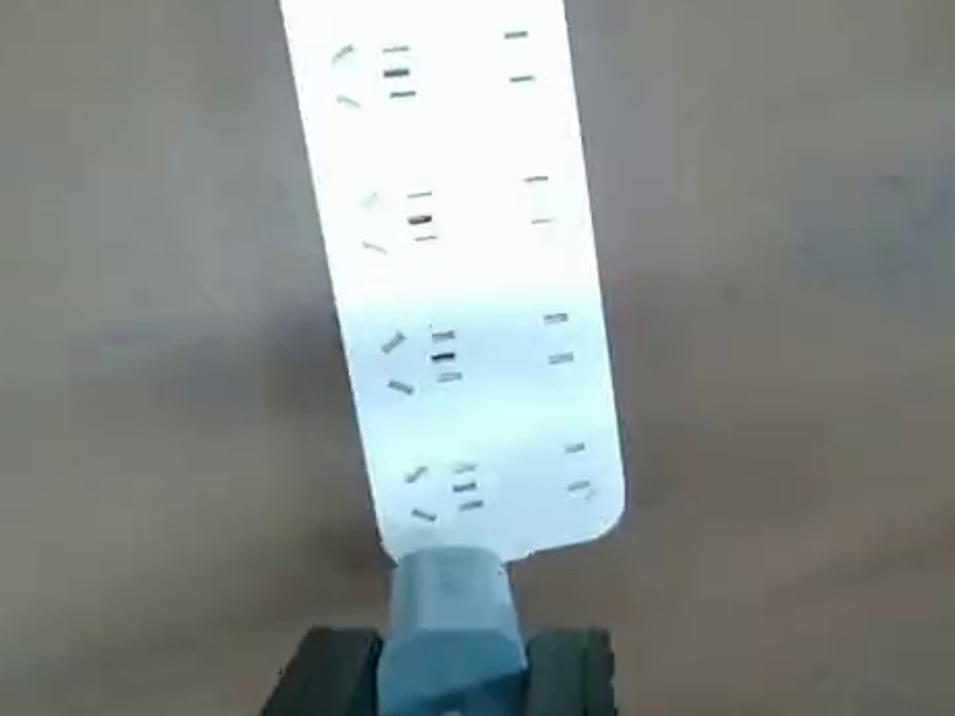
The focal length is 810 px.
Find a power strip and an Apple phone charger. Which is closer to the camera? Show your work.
Power strip: at (451, 241), depth ≈ 24.2 cm
Apple phone charger: at (451, 644), depth ≈ 13.4 cm
Comparison: 13.4 < 24.2
Closer: Apple phone charger
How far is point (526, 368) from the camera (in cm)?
25.1
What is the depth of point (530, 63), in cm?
23.7
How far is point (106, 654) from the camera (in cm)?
26.9
